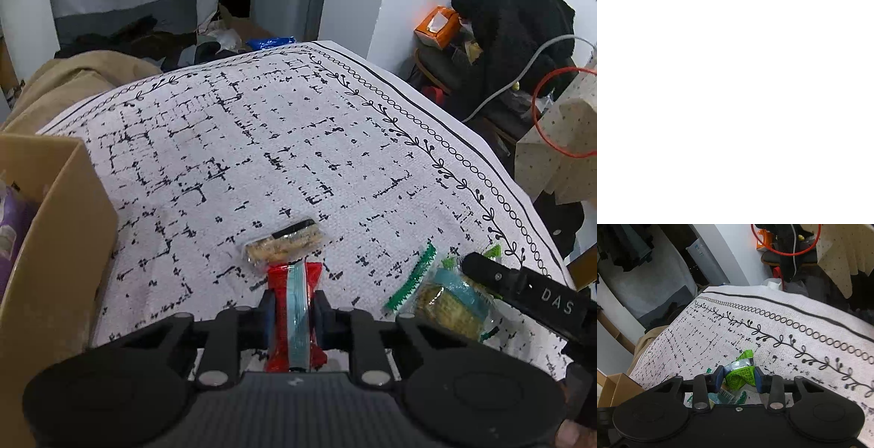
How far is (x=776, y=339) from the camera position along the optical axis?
0.173 m

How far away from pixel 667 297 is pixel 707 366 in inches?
71.87

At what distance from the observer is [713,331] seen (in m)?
0.267

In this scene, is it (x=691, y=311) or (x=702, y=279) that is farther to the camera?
(x=702, y=279)

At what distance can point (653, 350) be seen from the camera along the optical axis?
0.380 m

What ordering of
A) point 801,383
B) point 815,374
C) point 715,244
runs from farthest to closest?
point 715,244, point 815,374, point 801,383

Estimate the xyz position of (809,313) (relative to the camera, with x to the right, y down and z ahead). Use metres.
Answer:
(0.105, -0.034, 0.169)

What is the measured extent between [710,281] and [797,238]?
129.2 centimetres

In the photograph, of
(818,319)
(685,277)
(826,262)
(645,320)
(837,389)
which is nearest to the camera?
(837,389)

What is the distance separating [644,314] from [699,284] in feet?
3.055

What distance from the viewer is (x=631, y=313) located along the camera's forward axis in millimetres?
1339

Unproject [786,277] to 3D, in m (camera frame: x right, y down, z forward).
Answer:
(0.231, -0.292, 0.552)

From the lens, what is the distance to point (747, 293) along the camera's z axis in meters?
0.276

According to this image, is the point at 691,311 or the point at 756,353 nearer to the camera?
the point at 756,353

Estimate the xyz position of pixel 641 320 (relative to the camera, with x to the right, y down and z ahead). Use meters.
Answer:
(-1.382, -0.233, 1.427)

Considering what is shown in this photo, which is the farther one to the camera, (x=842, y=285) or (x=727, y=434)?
(x=842, y=285)

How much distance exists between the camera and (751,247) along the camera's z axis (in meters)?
0.652

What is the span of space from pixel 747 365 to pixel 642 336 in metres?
1.125

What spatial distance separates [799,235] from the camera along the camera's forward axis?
367mm

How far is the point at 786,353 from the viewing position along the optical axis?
0.156m

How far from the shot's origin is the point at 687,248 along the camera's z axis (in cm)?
117.3

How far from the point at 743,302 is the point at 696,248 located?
1175mm

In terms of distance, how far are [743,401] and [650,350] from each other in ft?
1.377
